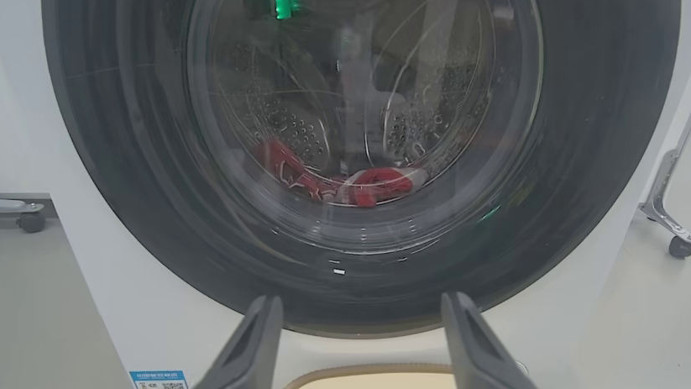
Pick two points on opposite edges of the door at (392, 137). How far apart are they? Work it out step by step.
True span ≈ 45.5 cm
Endpoints: (70, 137), (650, 137)
Span in pixels = 650 - 70 = 580 px
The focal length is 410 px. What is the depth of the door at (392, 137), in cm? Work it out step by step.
Distance from the camera = focal length · true span / span in pixels = 410 · 45.5 / 580 = 32.2 cm
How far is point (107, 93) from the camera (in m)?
0.30
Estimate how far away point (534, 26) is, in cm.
32.8
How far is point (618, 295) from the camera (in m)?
0.85
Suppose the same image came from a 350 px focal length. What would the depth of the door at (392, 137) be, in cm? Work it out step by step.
Distance from the camera = focal length · true span / span in pixels = 350 · 45.5 / 580 = 27.5 cm
